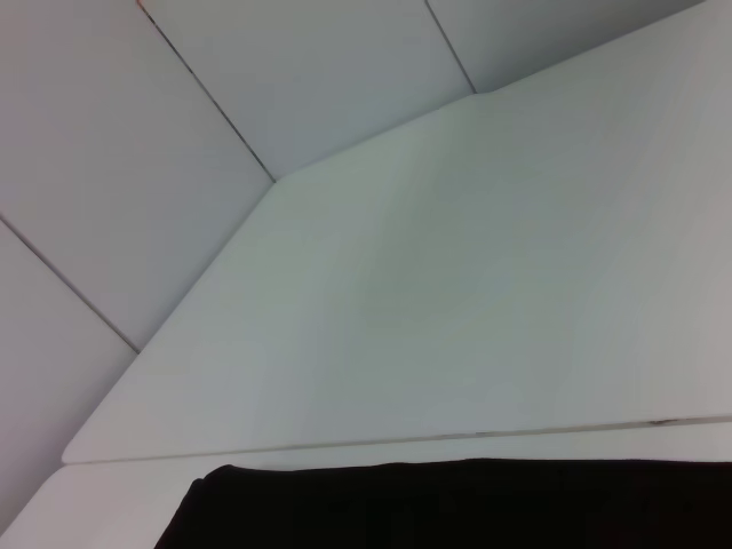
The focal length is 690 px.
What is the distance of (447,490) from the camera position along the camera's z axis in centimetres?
42.3

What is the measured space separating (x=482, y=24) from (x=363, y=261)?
13.30 inches

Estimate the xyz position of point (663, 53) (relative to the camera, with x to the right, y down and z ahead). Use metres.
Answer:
(0.293, -0.226, 0.706)

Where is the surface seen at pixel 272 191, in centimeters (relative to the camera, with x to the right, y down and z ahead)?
(-16.4, -14.0, 113.5)

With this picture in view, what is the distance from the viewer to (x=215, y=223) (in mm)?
1061

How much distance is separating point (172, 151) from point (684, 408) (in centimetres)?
82.6

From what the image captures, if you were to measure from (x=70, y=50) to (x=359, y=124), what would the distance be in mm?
395

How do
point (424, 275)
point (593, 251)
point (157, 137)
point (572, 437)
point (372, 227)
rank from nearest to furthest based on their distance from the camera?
point (572, 437), point (593, 251), point (424, 275), point (372, 227), point (157, 137)

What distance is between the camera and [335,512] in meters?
0.46

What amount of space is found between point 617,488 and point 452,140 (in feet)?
1.88

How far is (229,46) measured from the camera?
99.4 cm

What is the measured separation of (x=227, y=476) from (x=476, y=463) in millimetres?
233

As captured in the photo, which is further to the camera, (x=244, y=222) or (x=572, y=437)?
(x=244, y=222)

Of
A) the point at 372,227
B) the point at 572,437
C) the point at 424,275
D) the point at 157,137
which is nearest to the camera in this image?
the point at 572,437

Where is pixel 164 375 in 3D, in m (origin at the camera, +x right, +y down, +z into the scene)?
(-0.247, 0.117, 0.824)

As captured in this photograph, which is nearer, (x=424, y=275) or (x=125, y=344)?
(x=424, y=275)

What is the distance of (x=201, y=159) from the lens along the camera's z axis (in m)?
1.05

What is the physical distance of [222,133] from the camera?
3.569 ft

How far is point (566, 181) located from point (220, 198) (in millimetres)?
606

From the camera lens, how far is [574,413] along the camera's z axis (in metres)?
0.42

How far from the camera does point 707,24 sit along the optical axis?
698 millimetres

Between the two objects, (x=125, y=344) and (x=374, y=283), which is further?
(x=125, y=344)

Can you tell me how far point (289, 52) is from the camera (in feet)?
3.17
